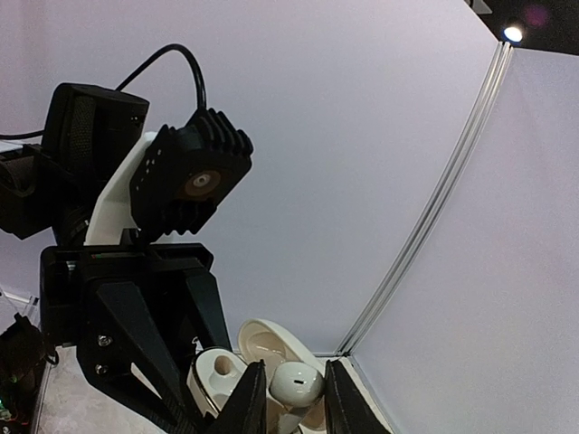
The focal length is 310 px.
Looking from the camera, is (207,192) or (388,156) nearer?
(207,192)

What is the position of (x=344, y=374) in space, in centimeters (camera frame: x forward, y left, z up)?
(8.1, -1.5, -4.6)

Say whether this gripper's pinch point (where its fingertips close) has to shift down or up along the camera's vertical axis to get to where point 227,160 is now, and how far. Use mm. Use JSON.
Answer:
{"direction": "up", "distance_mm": 73}

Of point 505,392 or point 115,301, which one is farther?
point 505,392

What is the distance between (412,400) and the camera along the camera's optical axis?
1.957ft

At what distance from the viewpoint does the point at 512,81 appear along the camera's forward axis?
0.561 meters

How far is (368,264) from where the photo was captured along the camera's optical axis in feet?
2.378

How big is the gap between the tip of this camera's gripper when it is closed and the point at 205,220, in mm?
75

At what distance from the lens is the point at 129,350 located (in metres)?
0.101

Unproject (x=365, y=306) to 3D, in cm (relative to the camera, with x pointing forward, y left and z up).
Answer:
(79.2, -20.3, -24.5)

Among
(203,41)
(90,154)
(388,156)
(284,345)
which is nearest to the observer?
(284,345)

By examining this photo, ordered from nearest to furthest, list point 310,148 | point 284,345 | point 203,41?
point 284,345, point 203,41, point 310,148

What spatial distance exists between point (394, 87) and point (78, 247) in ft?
1.938

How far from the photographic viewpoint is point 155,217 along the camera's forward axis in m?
0.116

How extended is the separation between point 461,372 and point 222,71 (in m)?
0.725

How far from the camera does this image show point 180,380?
10.1 cm

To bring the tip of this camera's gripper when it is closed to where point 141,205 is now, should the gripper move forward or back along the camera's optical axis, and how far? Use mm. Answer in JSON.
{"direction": "forward", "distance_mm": 22}

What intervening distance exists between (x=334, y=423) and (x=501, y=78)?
2.716 ft

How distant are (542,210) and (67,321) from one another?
695 millimetres

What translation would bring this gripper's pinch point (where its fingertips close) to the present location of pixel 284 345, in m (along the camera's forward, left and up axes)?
(0.009, 0.003, 0.007)

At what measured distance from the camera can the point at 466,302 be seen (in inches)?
22.38

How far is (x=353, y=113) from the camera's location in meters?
0.545

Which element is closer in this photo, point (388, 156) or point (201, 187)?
point (201, 187)

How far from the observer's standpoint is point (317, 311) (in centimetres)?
73.3

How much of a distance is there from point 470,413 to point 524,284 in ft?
0.925

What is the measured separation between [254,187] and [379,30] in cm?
37.8

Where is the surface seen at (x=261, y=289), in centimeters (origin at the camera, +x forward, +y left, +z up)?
(64.3, 6.3, -15.7)
